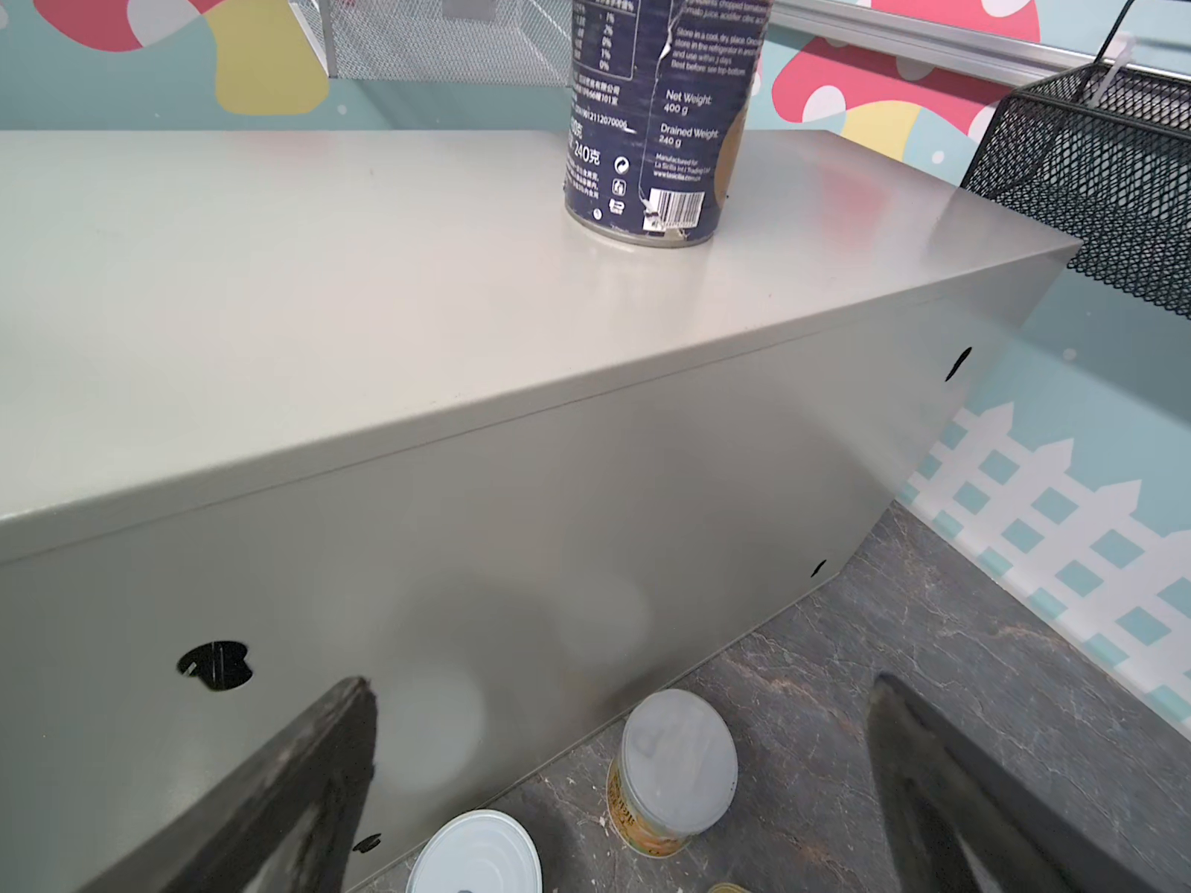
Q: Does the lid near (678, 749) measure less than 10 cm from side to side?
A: yes
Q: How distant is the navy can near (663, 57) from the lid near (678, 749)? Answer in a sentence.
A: The distance of the lid near (678, 749) from the navy can near (663, 57) is about 35.2 cm.
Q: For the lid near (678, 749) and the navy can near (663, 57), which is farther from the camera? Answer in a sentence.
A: In terms of distance to the camera, between the lid near (678, 749) and the navy can near (663, 57) the larger belongs to the lid.
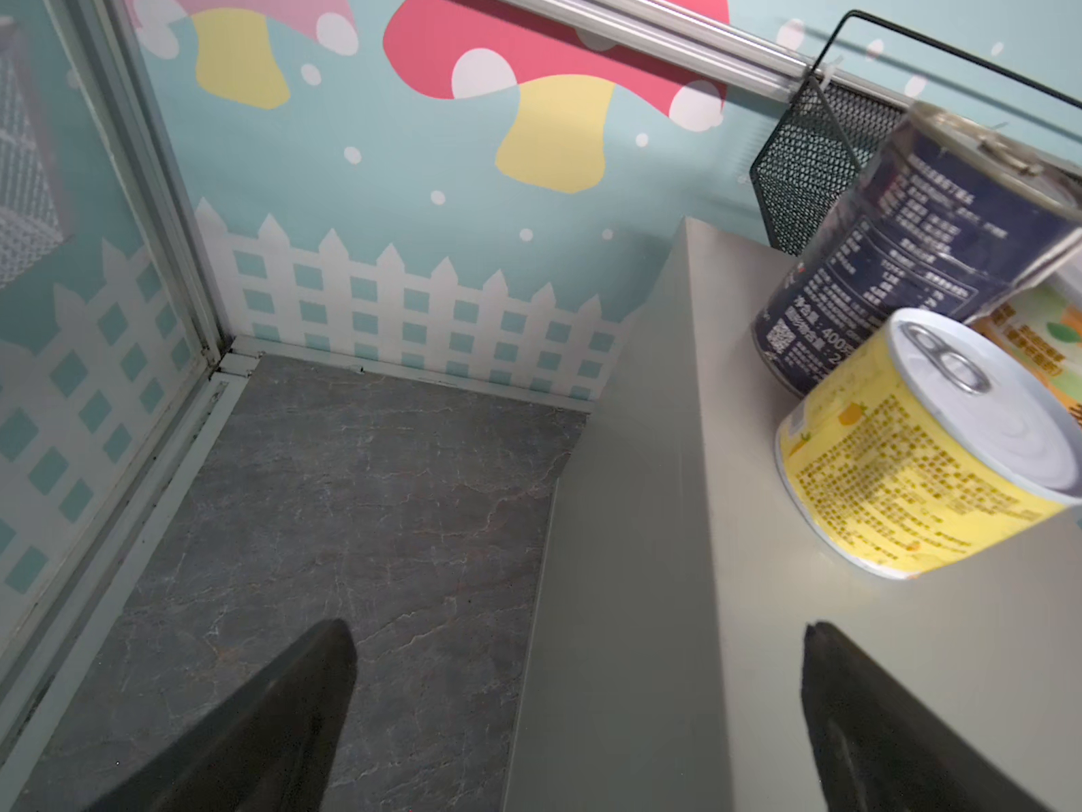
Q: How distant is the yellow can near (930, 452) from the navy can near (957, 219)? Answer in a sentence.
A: The distance of the navy can near (957, 219) from the yellow can near (930, 452) is about 8.0 cm.
